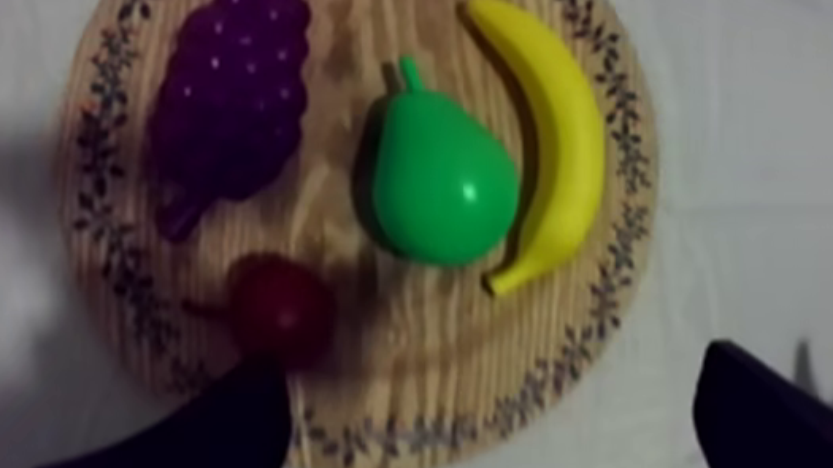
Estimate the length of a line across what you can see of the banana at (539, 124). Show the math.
Real span: about 13.6 cm
Edge pixels: (532, 15), (550, 271)
Span in pixels = sqrt((550 - 532)^2 + (271 - 15)^2) = 257 px
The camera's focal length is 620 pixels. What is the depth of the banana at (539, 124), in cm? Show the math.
Depth = focal length * real span / span in pixels = 620 * 13.6 / 257 = 32.8 cm
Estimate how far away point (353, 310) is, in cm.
30.2
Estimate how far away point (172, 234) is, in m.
0.237
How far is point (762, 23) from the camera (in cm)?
44.0
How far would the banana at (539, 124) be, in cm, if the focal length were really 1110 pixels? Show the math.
Depth = focal length * real span / span in pixels = 1110 * 13.6 / 257 = 58.7 cm
